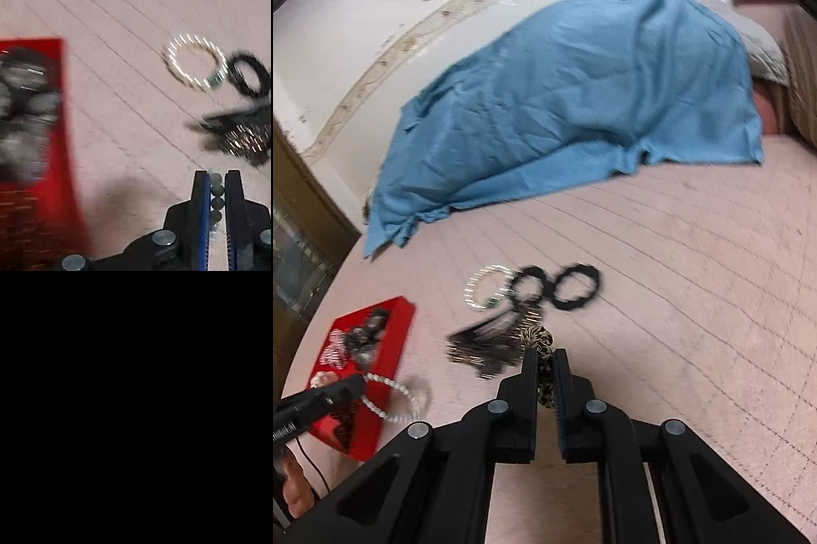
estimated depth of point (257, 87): 28 cm.
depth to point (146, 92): 25 cm.
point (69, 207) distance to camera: 19 cm.
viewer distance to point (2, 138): 17 cm.
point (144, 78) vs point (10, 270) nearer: Point (10, 270).
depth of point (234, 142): 22 cm.
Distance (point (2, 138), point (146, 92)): 13 cm.
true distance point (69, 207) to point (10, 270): 6 cm.
